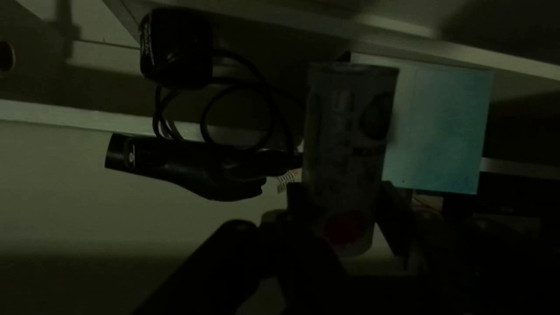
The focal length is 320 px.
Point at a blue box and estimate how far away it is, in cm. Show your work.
Location: (444, 131)
Edges: (408, 188), (423, 63)
Apparent size = √((423 - 408)² + (188 - 63)²) = 126 px
True size ≈ 10.6 cm
Distance from the camera = focal length × true size / apparent size = 320 × 10.6 / 126 = 26.9 cm
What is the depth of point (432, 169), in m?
0.277
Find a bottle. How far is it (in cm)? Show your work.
Location: (345, 131)
Edges: (303, 153), (383, 164)
Apparent size = √((383 - 303)² + (164 - 153)²) = 81 px
True size ≈ 3.7 cm
Distance from the camera = focal length × true size / apparent size = 320 × 3.7 / 81 = 14.6 cm
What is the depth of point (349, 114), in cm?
13.6
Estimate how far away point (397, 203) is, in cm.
14.0
